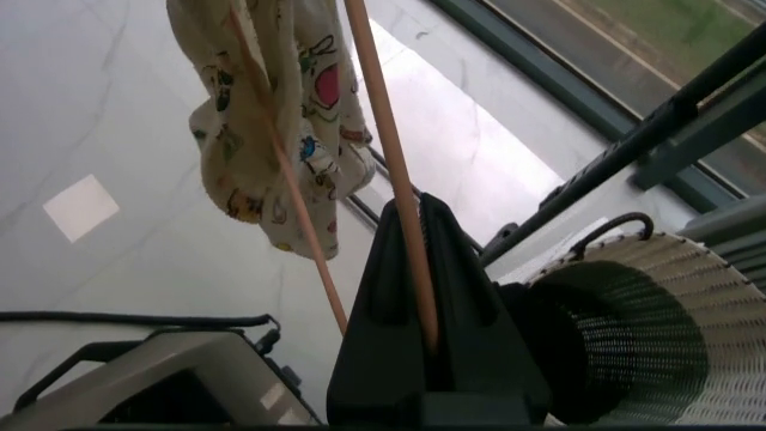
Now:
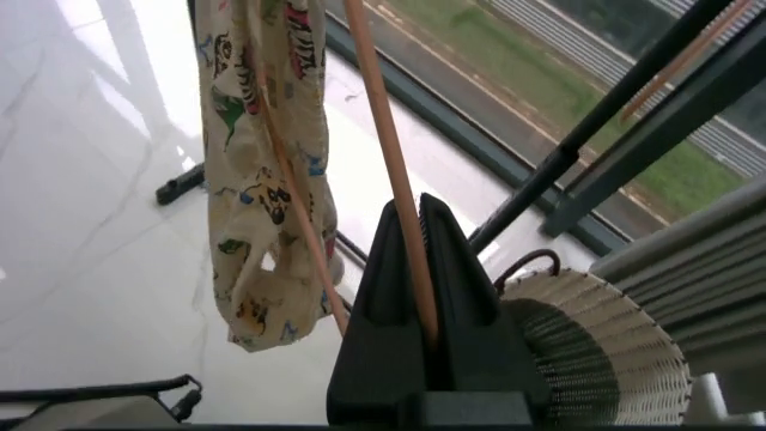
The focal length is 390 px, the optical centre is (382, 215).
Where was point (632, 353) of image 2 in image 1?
[730, 328]
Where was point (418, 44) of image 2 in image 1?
out of view
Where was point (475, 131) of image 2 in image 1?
[562, 68]
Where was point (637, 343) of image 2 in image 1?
[739, 317]
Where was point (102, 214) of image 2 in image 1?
[187, 162]
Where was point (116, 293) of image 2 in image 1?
[204, 236]
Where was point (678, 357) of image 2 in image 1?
out of view
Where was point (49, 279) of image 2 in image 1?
[149, 221]
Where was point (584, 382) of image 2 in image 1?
[666, 350]
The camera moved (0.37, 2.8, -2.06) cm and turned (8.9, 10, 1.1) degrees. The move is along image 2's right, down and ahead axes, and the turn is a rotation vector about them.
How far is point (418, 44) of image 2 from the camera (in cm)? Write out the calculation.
Same point in image 1: out of view, so can't triangulate
Depth by eye ≈ 142.2 cm
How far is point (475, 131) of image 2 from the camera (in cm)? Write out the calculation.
Same point in image 1: (562, 68)
Lens distortion: small
Without the rotation = (562, 68) rotated by (-8.9, -10, -1.1) degrees = (477, 138)
Disparity in y = 138 - 131 = 7 px, too small to triangulate
Depth by eye ≈ 144.3 cm
